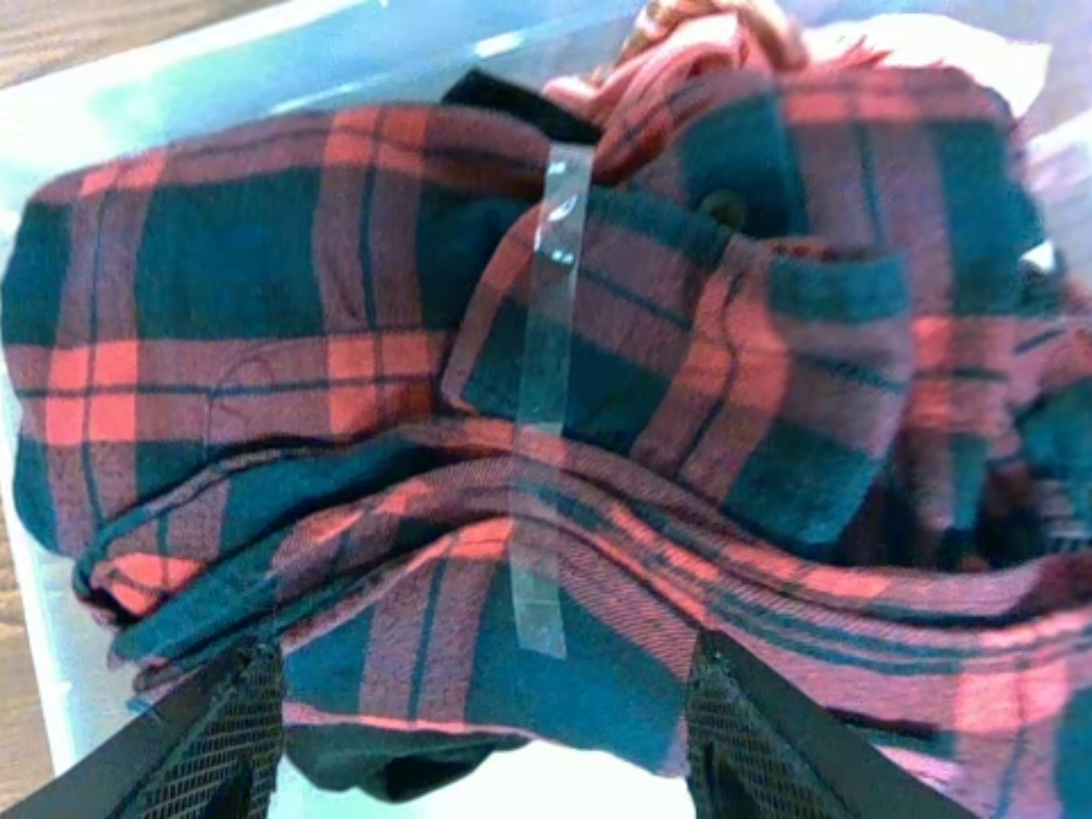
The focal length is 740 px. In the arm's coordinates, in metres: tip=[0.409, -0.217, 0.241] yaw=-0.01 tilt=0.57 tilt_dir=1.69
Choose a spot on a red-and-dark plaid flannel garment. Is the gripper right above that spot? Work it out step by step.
Red-and-dark plaid flannel garment: pixel (863, 406)
Where the gripper would land: (490, 590)
Gap right in the picture ≈ 0.082 m
Gap up in the picture ≈ 0.043 m
Picture right, in the arm's axes = (cos(yaw), sin(yaw)) = (cos(-0.01), sin(-0.01)) = (1.000, -0.010)
Picture up, in the arm's axes = (-sin(yaw), cos(yaw)) = (0.010, 1.000)
Move = gap right · picture right + gap up · picture up = 0.082 · (1.000, -0.010) + 0.043 · (0.010, 1.000) = (0.082, 0.042) m
Target = tip + move = (0.409, -0.217) + (0.082, 0.042) = (0.491, -0.175) m
Distance to move = √(0.082² + 0.042²) = 0.092 m
Lined up (within 0.02 m)? 0.092 ≥ 0.02, so no
